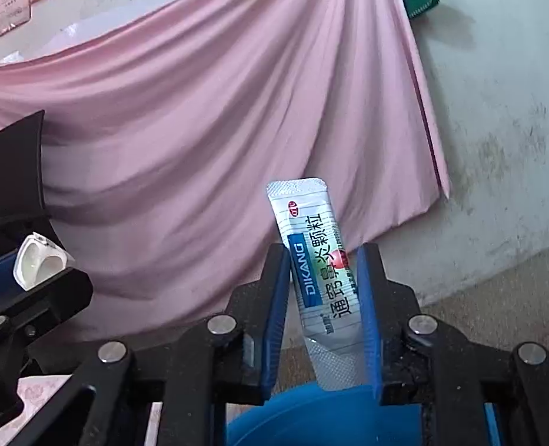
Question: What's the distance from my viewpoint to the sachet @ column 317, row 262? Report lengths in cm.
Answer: 12.6 centimeters.

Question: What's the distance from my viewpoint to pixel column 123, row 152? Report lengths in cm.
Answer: 103.9 centimeters.

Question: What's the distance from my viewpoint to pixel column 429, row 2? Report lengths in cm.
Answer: 88.2 centimeters.

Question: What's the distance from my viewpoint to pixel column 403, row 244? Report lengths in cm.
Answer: 120.1 centimeters.

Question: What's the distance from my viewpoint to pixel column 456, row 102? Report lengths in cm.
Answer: 111.4 centimeters.

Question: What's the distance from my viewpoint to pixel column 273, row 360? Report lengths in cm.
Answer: 8.0 centimeters.

